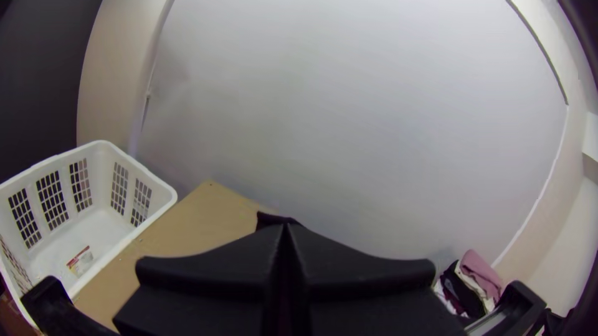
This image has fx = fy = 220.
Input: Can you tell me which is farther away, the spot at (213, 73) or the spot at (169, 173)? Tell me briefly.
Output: The spot at (169, 173).
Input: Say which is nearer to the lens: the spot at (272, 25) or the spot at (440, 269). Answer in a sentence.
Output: The spot at (272, 25) is closer to the camera.
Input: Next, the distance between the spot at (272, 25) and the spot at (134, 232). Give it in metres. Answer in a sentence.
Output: I get 0.661 meters.
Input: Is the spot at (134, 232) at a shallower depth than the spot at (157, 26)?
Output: Yes
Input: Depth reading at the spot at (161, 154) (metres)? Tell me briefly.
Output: 0.750 meters or so.
